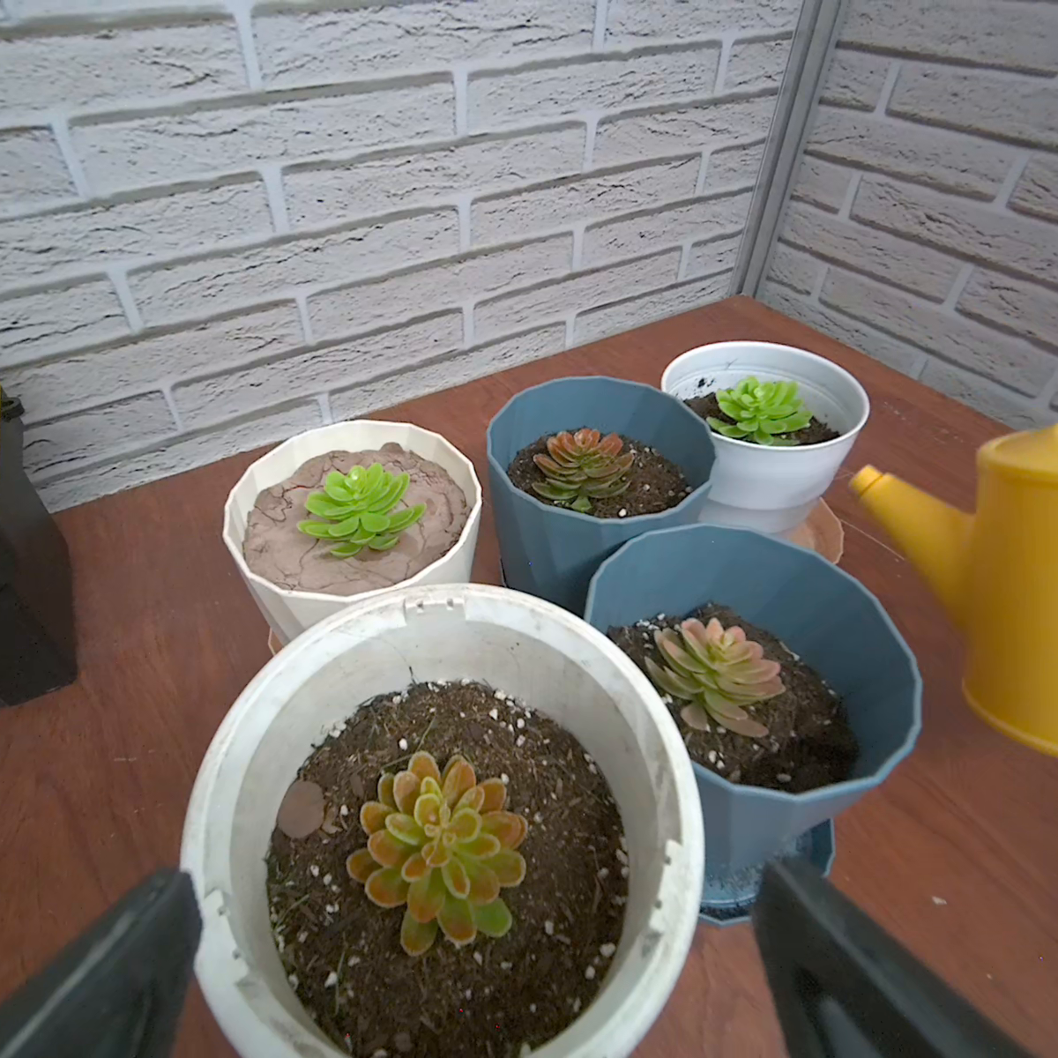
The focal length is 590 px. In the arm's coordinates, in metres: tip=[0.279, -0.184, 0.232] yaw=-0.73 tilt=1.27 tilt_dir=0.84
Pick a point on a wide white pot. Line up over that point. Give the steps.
Wide white pot: at (292, 611)
Where the gripper would land: (473, 1036)
Gap right in the image ≈ -0.088 m
Gap up in the image ≈ 0.149 m
Image right, in the arm's axes = (cos(yaw), sin(yaw)) = (cos(-0.73), sin(-0.73)) = (0.745, -0.667)
Image up, in the arm's axes = (-sin(yaw), cos(yaw)) = (0.667, 0.745)
Move = gap right × image right + gap up × image up = -0.088 × (0.745, -0.667) + 0.149 × (0.667, 0.745) = (0.034, 0.170) m
Target = tip + move = (0.279, -0.184) + (0.034, 0.170) = (0.313, -0.014) m
Distance to move = √(0.034² + 0.170²) = 0.173 m
Lined up before the move (within 0.02 m)? 0.173 ≥ 0.02, so no
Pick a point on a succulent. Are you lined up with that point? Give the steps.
Succulent: at (438, 861)
Where the gripper would land: (473, 1036)
Gap right in the image ≈ -0.013 m
Gap up in the image ≈ 0.042 m
Image right, in the arm's axes = (cos(yaw), sin(yaw)) = (cos(-0.73), sin(-0.73)) = (0.745, -0.667)
Image up, in the arm's axes = (-sin(yaw), cos(yaw)) = (0.667, 0.745)
Move = gap right × image right + gap up × image up = -0.013 × (0.745, -0.667) + 0.042 × (0.667, 0.745) = (0.018, 0.040) m
Target = tip + move = (0.279, -0.184) + (0.018, 0.040) = (0.297, -0.144) m
Distance to move = √(0.018² + 0.040²) = 0.044 m
Lined up (within 0.02 m)? 0.044 ≥ 0.02, so no
